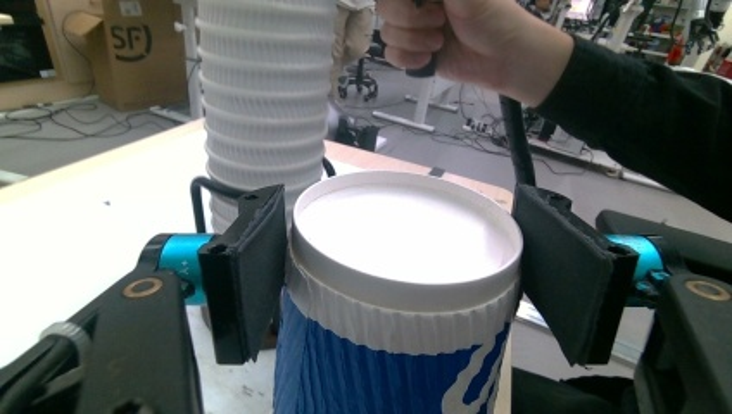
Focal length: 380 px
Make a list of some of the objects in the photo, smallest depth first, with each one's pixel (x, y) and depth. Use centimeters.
white ribbed tube: [266, 64], 19.8 cm
cardboard box: [135, 50], 222.6 cm
black office chair: [359, 78], 323.4 cm

